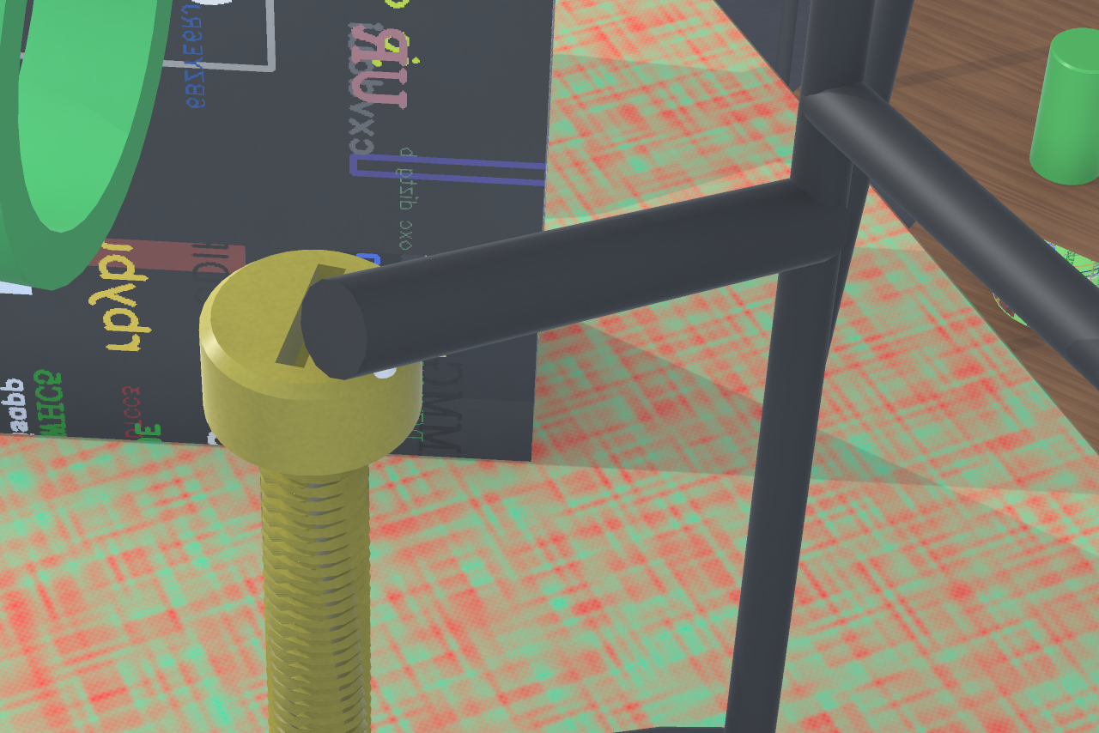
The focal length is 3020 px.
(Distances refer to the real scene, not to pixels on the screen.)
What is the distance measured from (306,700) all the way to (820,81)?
12.0cm

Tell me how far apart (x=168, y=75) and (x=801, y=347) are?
0.744ft

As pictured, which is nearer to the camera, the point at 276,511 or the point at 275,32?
the point at 276,511

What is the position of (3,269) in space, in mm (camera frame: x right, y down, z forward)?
(-94, -17, 521)

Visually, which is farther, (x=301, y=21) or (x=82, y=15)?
(x=301, y=21)

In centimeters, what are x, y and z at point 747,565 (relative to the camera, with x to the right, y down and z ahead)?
(3.3, 3.3, 50.5)

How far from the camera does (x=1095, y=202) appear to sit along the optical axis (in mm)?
1703

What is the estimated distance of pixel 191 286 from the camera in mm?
691

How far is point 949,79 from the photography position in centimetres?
178.1

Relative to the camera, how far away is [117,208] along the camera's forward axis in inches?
22.44

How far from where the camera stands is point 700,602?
0.695 metres

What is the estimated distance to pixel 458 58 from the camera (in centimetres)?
64.4

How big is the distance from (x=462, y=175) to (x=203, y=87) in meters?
0.060

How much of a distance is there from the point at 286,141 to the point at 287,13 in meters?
0.035

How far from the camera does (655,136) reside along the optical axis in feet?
2.691

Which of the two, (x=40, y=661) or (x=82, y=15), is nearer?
(x=82, y=15)

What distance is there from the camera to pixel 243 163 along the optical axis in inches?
26.22
